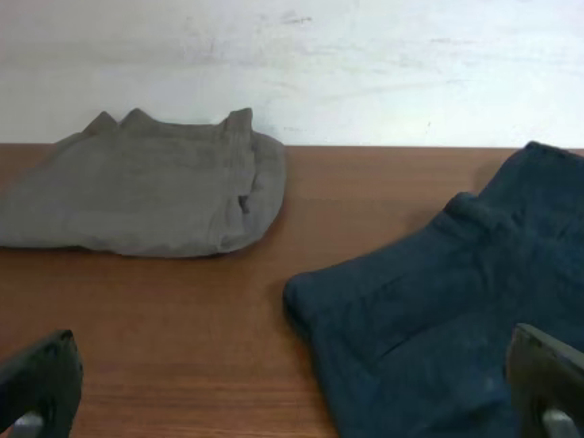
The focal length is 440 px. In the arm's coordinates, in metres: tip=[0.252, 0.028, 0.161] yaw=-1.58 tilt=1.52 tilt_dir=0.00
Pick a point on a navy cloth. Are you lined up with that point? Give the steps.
Navy cloth: pixel (581, 253)
Going straight down, the gripper lands: below the image
Gap right in the image ≈ 0.259 m
Gap up in the image ≈ 0.256 m
Image right, in the arm's axes = (cos(yaw), sin(yaw)) = (cos(-1.58), sin(-1.58)) = (-0.009, -1.000)
Image up, in the arm's axes = (-sin(yaw), cos(yaw)) = (1.000, -0.009)
Move = gap right * image right + gap up * image up = 0.259 * (-0.009, -1.000) + 0.256 * (1.000, -0.009) = (0.254, -0.261) m
New position = tip + move = (0.252, 0.028) + (0.254, -0.261) = (0.506, -0.233) m
Distance to move = sqrt(0.254^2 + (-0.261)^2) = 0.364 m
Lined up (within 0.02 m)? 0.364 >= 0.02, so no
